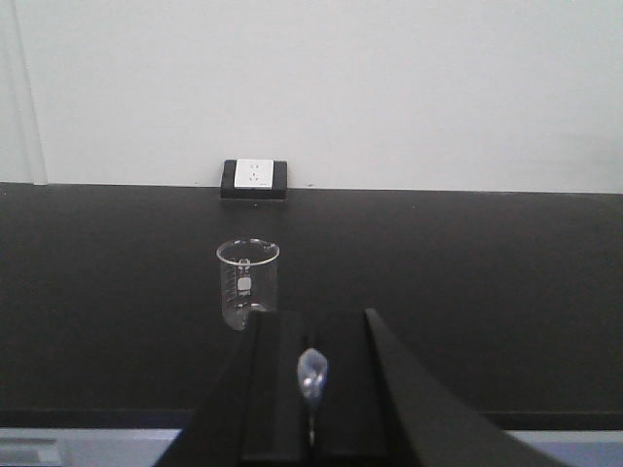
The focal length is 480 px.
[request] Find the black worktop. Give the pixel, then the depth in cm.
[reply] (467, 293), 67.2 centimetres
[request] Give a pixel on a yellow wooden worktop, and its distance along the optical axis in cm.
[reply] There isn't a yellow wooden worktop in this view.
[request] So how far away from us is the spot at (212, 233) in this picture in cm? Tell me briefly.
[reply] 85.8 centimetres or so.
